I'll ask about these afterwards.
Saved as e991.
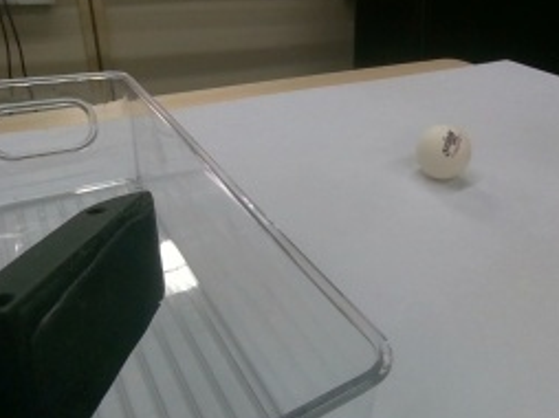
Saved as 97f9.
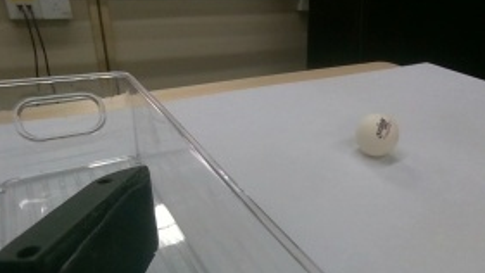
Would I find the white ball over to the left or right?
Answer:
right
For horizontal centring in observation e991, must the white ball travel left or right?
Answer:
left
